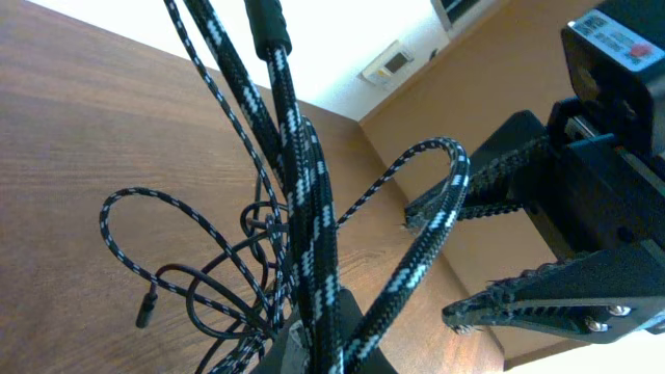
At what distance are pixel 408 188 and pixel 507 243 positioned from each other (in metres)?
0.311

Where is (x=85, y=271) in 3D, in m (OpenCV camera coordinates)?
(-0.191, 0.065, 0.258)

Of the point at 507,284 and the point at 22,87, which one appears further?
the point at 22,87

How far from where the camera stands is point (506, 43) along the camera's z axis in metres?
0.901

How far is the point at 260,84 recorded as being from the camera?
2.305 ft

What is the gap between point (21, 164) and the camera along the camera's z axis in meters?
0.267

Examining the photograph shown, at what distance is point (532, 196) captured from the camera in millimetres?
190

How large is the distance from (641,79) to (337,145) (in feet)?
2.468

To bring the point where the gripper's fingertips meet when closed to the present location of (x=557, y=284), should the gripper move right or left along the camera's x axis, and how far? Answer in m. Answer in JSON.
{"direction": "right", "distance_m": 0.085}

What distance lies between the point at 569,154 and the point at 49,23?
0.505 m

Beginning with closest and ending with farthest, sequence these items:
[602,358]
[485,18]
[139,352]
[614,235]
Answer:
1. [614,235]
2. [139,352]
3. [602,358]
4. [485,18]

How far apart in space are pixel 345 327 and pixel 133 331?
258 mm

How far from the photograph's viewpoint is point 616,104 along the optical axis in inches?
4.59

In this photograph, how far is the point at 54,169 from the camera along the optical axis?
28.4 centimetres

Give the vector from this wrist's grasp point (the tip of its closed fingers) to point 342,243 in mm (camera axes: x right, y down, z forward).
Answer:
(17, 62, 483)

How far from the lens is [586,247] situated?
164 mm

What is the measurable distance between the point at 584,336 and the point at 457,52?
96.9 cm

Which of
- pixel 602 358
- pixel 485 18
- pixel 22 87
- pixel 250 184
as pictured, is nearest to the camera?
pixel 22 87

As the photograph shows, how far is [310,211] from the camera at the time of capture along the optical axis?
7.5 centimetres

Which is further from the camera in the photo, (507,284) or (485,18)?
(485,18)

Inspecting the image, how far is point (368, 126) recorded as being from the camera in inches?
43.32

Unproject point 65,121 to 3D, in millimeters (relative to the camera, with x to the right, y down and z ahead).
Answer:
(-254, -63, 318)

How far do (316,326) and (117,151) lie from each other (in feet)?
1.176

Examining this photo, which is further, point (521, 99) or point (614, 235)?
point (521, 99)

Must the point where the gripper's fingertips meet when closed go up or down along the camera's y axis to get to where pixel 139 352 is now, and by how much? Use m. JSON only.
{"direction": "down", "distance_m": 0.091}

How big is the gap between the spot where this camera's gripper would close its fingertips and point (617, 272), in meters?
0.103

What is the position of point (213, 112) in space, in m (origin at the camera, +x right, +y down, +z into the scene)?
(-0.183, -0.115, 0.515)
